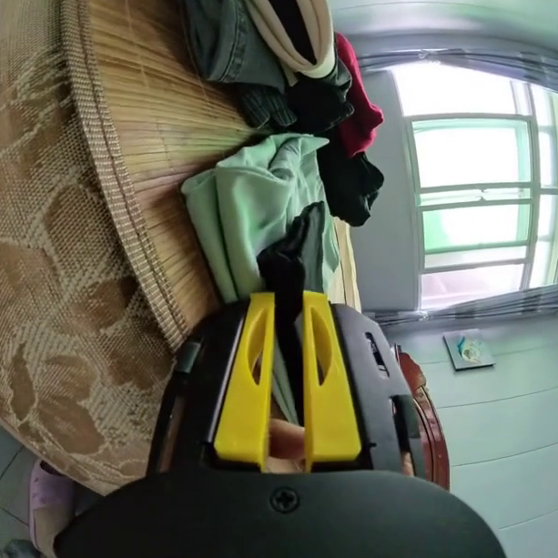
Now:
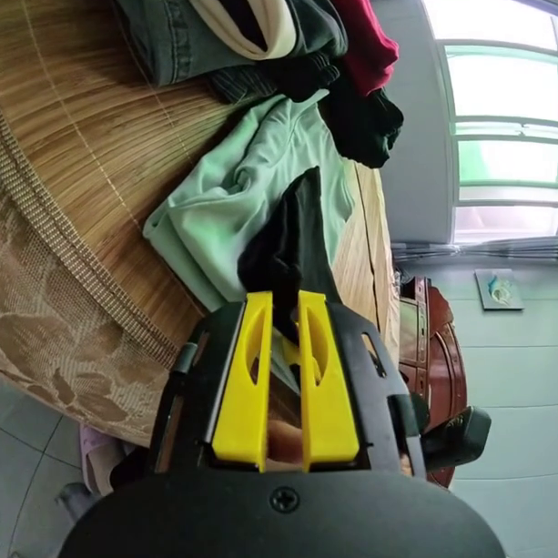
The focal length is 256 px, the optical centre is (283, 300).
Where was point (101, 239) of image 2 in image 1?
[140, 172]
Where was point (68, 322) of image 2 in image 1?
[63, 265]
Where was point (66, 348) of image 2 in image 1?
[46, 307]
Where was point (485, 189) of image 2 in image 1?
[448, 255]
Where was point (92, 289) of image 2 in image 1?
[116, 216]
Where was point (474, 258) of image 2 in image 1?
[442, 322]
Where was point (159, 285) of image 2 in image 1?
[186, 254]
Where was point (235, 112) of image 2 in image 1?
[255, 136]
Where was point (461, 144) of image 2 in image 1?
[425, 214]
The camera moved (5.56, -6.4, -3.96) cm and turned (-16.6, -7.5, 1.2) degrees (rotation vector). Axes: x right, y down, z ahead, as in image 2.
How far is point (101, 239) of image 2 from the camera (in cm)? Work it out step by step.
Same point in image 1: (140, 172)
Lens distortion: too large to triangulate
Depth ≈ 14.7 cm
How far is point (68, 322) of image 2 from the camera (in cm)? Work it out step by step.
Same point in image 1: (63, 265)
Lens distortion: too large to triangulate
Depth ≈ 15.0 cm
